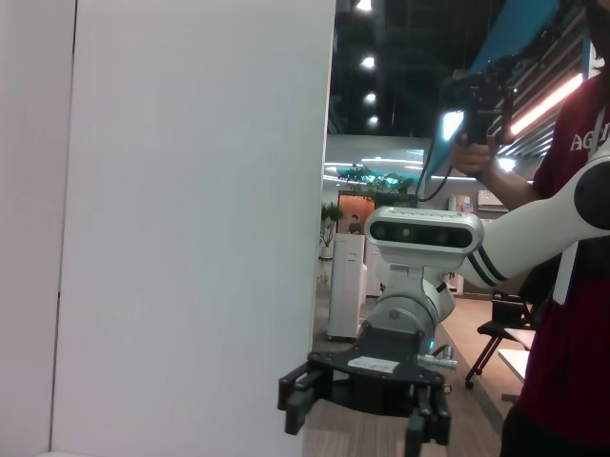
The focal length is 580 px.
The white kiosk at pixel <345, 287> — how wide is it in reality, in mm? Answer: About 248 mm.
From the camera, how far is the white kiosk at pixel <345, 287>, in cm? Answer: I'd say 421.7 cm.
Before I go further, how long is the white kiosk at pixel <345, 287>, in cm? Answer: Approximately 76.9 cm.
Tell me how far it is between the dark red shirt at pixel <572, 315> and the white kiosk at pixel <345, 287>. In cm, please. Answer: 339.2 cm or so.
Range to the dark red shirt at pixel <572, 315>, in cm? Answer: The depth is 83.8 cm.
